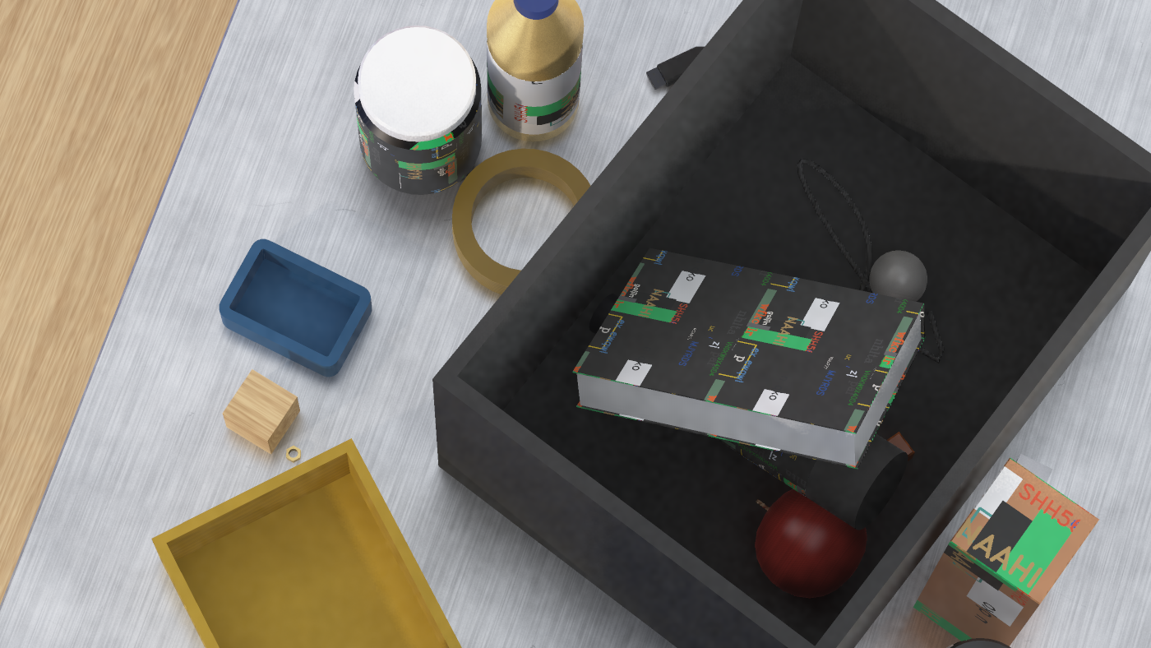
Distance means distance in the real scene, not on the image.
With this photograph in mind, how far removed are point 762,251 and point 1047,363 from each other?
0.306 metres

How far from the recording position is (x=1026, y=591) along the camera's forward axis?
212.2 cm

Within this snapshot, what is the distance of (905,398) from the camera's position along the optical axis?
235.9cm

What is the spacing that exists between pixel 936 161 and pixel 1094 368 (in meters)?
0.184

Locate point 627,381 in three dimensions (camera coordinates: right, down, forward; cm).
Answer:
(3.4, 3.7, 220.3)

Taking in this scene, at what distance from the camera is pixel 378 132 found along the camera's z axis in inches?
90.64

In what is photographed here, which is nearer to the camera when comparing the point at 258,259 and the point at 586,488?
the point at 586,488

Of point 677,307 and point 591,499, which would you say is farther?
point 677,307

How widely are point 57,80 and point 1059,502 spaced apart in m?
1.386

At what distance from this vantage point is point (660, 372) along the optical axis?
2207 mm

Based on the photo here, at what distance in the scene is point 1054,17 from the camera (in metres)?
2.446

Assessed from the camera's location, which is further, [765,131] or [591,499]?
[765,131]

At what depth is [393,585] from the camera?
91.09 inches

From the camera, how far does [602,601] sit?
231.7cm

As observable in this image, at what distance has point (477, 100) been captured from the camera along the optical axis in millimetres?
2311

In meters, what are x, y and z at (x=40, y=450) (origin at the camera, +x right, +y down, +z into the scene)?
(-0.489, 0.115, 3.122)

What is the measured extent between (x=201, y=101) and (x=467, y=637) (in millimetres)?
429
